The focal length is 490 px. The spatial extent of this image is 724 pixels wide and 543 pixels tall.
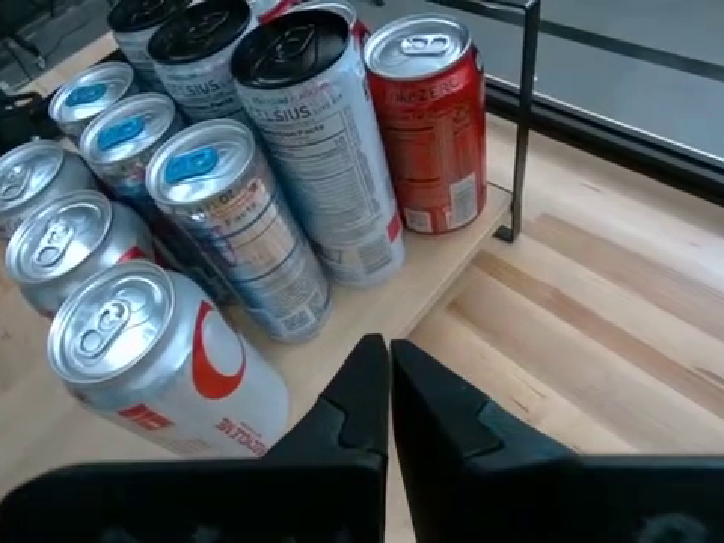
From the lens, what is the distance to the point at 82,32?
284.5cm

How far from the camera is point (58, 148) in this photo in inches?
10.41

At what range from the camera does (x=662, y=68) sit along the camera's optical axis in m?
1.629

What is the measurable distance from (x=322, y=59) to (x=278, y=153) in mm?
47

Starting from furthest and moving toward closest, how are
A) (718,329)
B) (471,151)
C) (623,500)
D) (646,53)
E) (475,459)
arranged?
(646,53) → (718,329) → (471,151) → (475,459) → (623,500)

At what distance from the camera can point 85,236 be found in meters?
0.218

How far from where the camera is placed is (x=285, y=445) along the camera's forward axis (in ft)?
0.200

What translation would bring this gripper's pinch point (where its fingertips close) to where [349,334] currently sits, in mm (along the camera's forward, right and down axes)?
(194, -16, 20)

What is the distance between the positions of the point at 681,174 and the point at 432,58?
227mm

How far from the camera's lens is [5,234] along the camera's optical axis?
0.246 meters

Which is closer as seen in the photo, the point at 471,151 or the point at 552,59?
the point at 471,151

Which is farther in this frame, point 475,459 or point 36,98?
point 36,98

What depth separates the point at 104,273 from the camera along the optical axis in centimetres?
20.3

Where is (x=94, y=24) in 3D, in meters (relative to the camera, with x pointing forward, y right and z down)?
(2.861, -1.600, -1.472)

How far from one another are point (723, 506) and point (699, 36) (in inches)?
84.34

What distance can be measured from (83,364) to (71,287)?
0.158 feet

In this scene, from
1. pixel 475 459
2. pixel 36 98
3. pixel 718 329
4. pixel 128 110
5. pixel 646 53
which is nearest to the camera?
pixel 475 459

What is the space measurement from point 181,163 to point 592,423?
0.264 m

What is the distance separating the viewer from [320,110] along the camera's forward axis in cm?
20.6

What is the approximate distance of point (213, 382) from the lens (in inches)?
8.01

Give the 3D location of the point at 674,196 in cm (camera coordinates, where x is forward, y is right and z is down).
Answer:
(35.8, 22.7, -5.4)

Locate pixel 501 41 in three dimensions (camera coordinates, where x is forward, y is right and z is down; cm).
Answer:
(189.4, 53.8, -88.8)

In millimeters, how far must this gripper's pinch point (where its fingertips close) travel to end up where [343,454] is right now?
52

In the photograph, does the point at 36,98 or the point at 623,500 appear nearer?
the point at 623,500

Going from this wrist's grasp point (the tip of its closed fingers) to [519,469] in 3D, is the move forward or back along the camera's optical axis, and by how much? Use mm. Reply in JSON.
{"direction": "back", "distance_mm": 64}

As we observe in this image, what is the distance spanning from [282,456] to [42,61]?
3.476 metres

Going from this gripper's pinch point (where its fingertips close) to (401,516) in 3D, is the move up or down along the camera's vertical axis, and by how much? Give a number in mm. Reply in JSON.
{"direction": "down", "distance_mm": 122}
